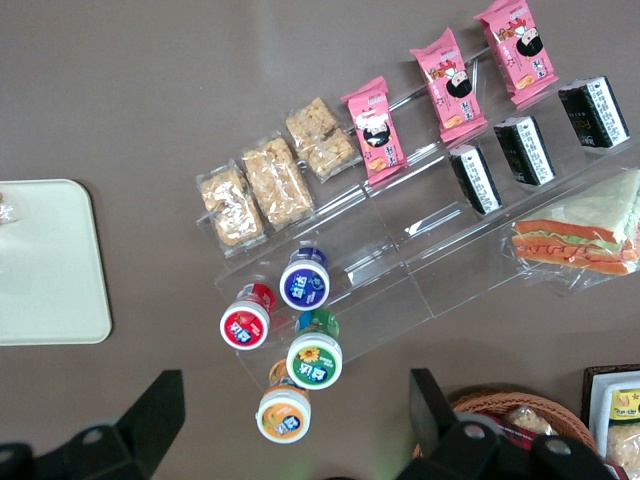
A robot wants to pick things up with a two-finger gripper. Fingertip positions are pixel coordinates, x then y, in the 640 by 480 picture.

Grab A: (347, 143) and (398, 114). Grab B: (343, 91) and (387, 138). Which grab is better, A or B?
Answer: A

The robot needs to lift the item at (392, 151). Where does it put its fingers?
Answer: [[351, 148], [398, 125]]

